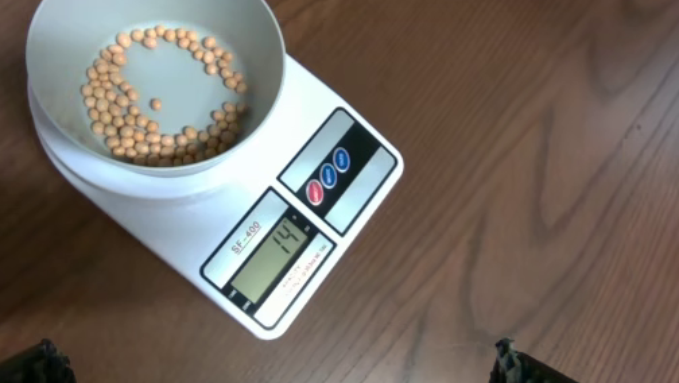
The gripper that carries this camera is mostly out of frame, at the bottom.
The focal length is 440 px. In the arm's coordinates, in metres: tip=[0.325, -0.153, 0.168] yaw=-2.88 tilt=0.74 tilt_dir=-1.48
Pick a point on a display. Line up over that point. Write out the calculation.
Display: pixel (282, 244)
Where the gripper would land: (236, 353)
Gap right in the image ≈ 0.024 m
Gap up in the image ≈ 0.063 m
Image right, in the arm's axes = (cos(yaw), sin(yaw)) = (cos(-2.88), sin(-2.88)) = (-0.966, -0.259)
Image up, in the arm's axes = (-sin(yaw), cos(yaw)) = (0.259, -0.966)
Move = gap right × image right + gap up × image up = 0.024 × (-0.966, -0.259) + 0.063 × (0.259, -0.966) = (-0.007, -0.067) m
Target = tip + move = (0.325, -0.153) + (-0.007, -0.067) = (0.318, -0.220) m
Distance to move = √((-0.007)² + (-0.067)²) = 0.067 m
Lined up to begin with (within 0.02 m)? 0.067 ≥ 0.02, so no
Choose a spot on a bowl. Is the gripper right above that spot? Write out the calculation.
Bowl: pixel (93, 8)
Where the gripper would land: (236, 353)
Gap right in the image ≈ -0.086 m
Gap up in the image ≈ 0.174 m
Image right, in the arm's axes = (cos(yaw), sin(yaw)) = (cos(-2.88), sin(-2.88)) = (-0.966, -0.259)
Image up, in the arm's axes = (-sin(yaw), cos(yaw)) = (0.259, -0.966)
Move = gap right × image right + gap up × image up = -0.086 × (-0.966, -0.259) + 0.174 × (0.259, -0.966) = (0.128, -0.146) m
Target = tip + move = (0.325, -0.153) + (0.128, -0.146) = (0.453, -0.299) m
Distance to move = √(0.128² + (-0.146)²) = 0.194 m
Lined up (within 0.02 m)? 0.194 ≥ 0.02, so no
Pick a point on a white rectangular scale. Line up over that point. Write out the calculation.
White rectangular scale: pixel (255, 238)
Where the gripper would land: (236, 353)
Gap right in the image ≈ 0.007 m
Gap up in the image ≈ 0.066 m
Image right, in the arm's axes = (cos(yaw), sin(yaw)) = (cos(-2.88), sin(-2.88)) = (-0.966, -0.259)
Image up, in the arm's axes = (-sin(yaw), cos(yaw)) = (0.259, -0.966)
Move = gap right × image right + gap up × image up = 0.007 × (-0.966, -0.259) + 0.066 × (0.259, -0.966) = (0.010, -0.066) m
Target = tip + move = (0.325, -0.153) + (0.010, -0.066) = (0.335, -0.219) m
Distance to move = √(0.010² + (-0.066)²) = 0.067 m
Lined up to begin with (within 0.02 m)? 0.067 ≥ 0.02, so no
